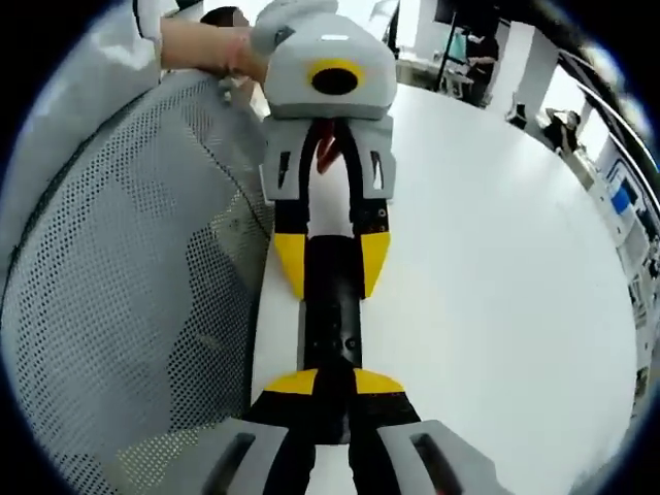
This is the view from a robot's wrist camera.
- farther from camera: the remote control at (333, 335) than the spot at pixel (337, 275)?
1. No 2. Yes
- 1. No
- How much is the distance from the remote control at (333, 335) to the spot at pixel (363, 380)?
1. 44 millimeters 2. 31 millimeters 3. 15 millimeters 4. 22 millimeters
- 1. 44 millimeters
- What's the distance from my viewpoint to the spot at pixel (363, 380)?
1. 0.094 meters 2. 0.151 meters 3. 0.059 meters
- 1. 0.094 meters
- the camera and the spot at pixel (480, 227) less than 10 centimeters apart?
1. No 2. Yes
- 1. No
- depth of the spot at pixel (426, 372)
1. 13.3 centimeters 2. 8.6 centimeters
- 1. 13.3 centimeters
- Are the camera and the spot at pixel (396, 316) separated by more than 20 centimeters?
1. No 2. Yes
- 1. No
